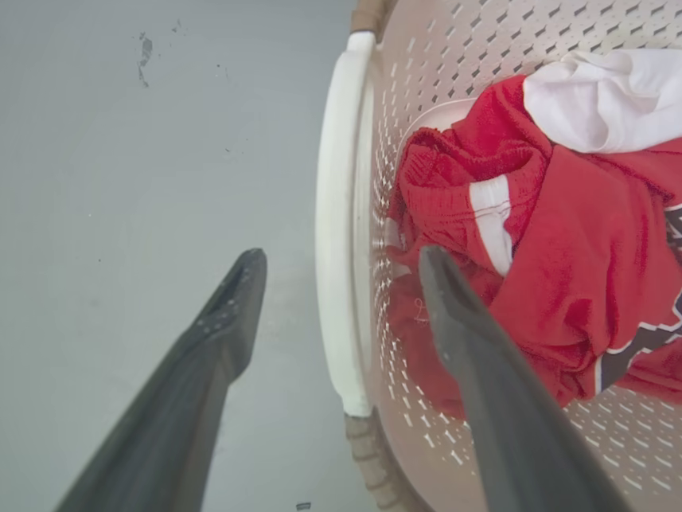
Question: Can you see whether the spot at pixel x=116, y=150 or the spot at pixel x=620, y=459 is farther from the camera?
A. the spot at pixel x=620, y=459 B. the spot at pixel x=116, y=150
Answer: B

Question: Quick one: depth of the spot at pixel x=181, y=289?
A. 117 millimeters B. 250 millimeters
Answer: B

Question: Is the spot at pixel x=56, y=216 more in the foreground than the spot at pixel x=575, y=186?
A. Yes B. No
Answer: B

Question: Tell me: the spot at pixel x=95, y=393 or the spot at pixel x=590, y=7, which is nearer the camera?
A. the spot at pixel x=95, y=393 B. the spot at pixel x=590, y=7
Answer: B

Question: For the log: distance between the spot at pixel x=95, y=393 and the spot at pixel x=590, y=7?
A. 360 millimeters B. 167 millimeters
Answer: A

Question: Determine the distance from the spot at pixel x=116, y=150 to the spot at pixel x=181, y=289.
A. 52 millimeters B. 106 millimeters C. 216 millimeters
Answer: B

